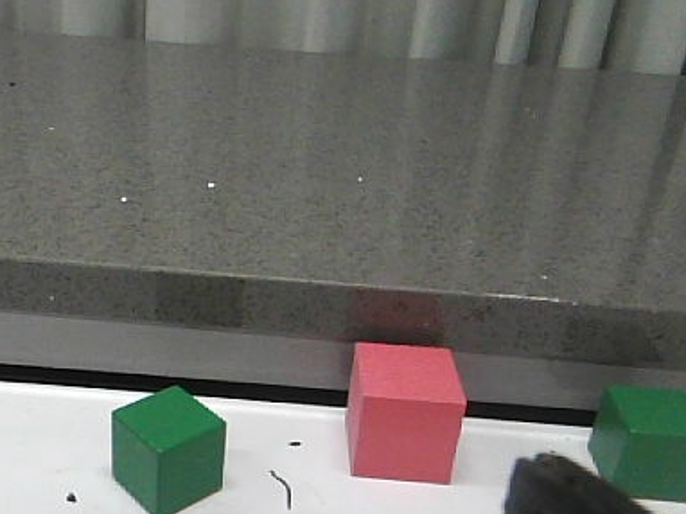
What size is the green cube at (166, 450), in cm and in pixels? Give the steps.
True size ~ 7.5 cm
Edge pixels: (114, 477), (224, 422)
Size in pixels = sqrt((224 - 114)**2 + (477 - 422)**2) = 123 px
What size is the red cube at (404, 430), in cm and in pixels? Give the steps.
True size ~ 8.2 cm
Edge pixels: (401, 478), (410, 345)
Size in pixels = sqrt((410 - 401)**2 + (478 - 345)**2) = 133 px
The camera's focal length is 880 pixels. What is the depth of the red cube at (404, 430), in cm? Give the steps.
Depth = focal length * true size / size in pixels = 880 * 8.2 / 133 = 54.3 cm
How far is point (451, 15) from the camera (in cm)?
111.5
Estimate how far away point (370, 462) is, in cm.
53.2
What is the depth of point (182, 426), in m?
0.493
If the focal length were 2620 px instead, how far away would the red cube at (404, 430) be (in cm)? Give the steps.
Depth = focal length * true size / size in pixels = 2620 * 8.2 / 133 = 161.5 cm
